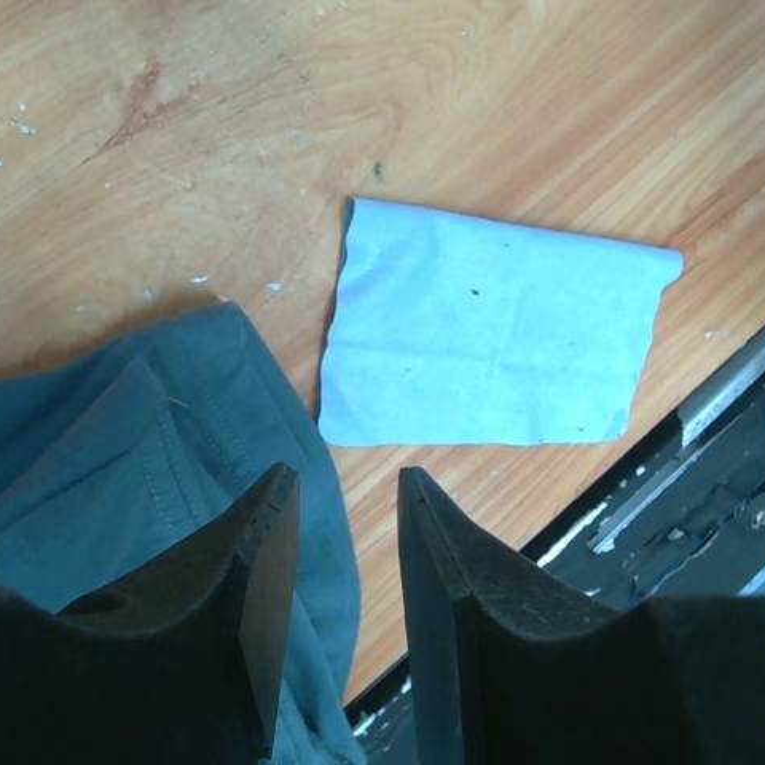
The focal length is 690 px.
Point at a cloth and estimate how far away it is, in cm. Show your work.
Pixel: (491, 330)
Endpoints: (480, 442), (517, 225)
Apparent size = sqrt((517 - 480)**2 + (442 - 225)**2) = 220 px
Physical size ~ 7.4 cm
Distance = focal length * physical size / apparent size = 690 * 7.4 / 220 = 23.2 cm
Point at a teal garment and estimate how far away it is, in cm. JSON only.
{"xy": [23, 482], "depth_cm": 14.1}
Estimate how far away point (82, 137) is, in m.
0.16
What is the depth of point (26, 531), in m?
0.14
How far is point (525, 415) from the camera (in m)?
0.25
